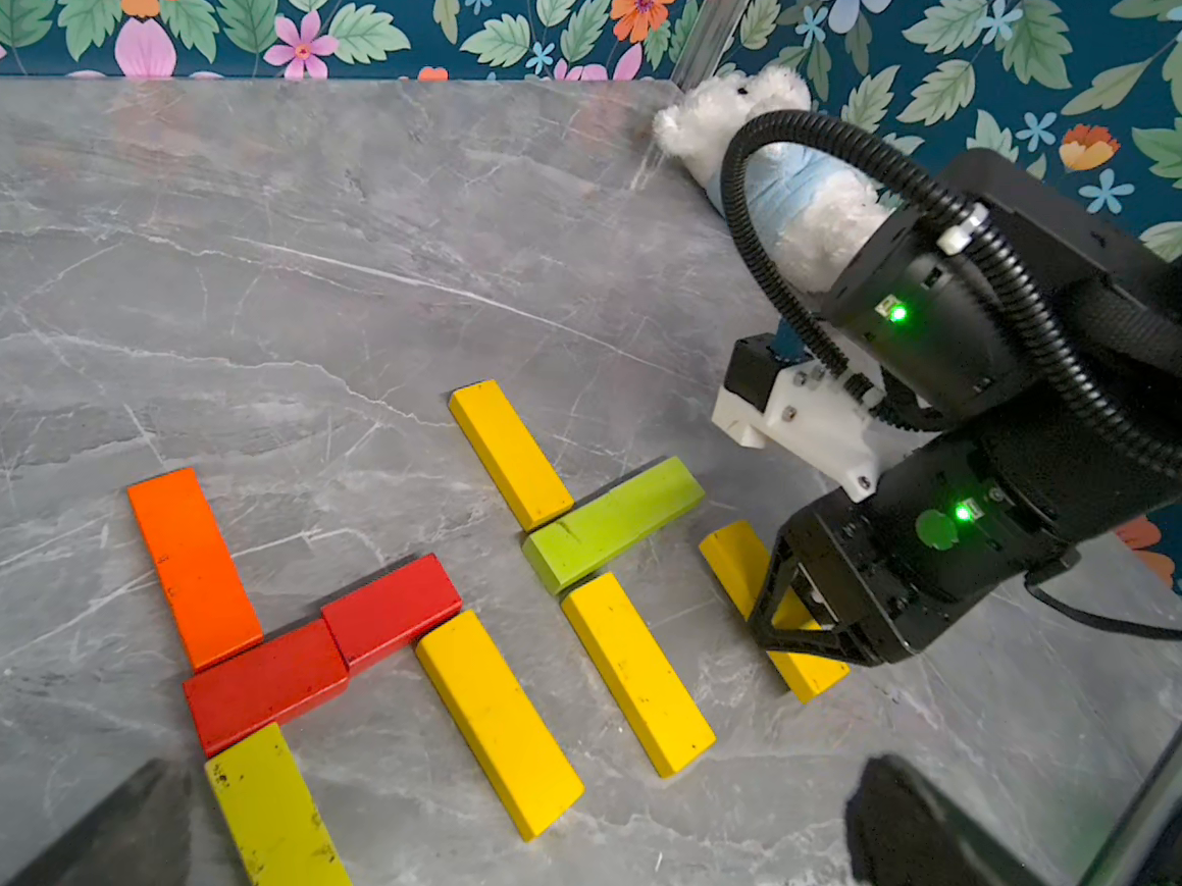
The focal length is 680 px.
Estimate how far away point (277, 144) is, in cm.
51.7
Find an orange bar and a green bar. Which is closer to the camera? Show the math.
Orange bar: pixel (219, 625), depth ~ 29.2 cm
Green bar: pixel (655, 498), depth ~ 40.8 cm
Depths: 29.2 < 40.8
Answer: orange bar
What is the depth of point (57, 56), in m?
0.499
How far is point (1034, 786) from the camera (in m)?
0.387
